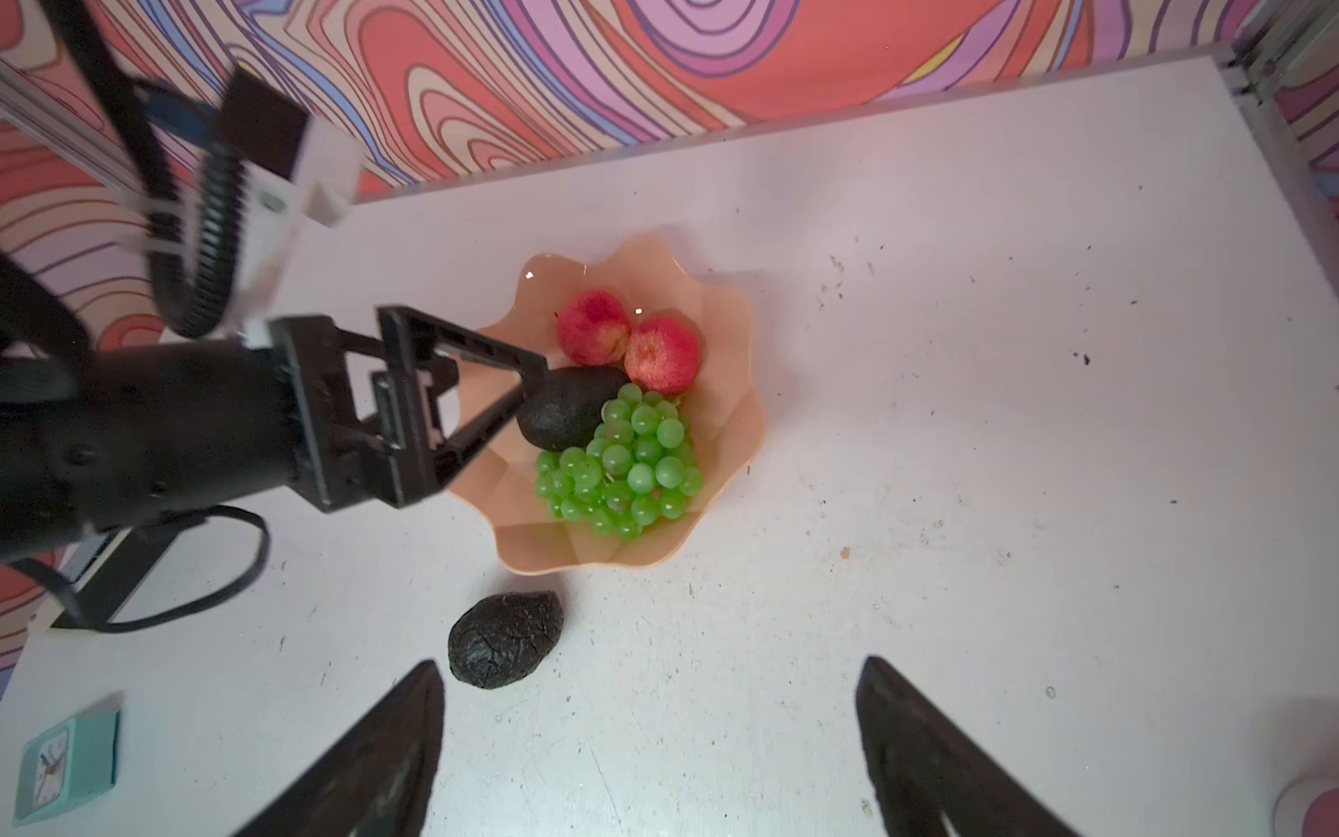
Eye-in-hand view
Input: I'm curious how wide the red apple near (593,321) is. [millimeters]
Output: Approximately 57 mm.
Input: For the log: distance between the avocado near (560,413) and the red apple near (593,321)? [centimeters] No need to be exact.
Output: Approximately 7 cm.
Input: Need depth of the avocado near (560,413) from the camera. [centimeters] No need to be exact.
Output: Approximately 35 cm.
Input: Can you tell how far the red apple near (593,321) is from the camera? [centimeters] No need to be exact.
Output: Approximately 36 cm.
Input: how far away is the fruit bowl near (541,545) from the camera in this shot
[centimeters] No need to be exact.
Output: Approximately 32 cm.
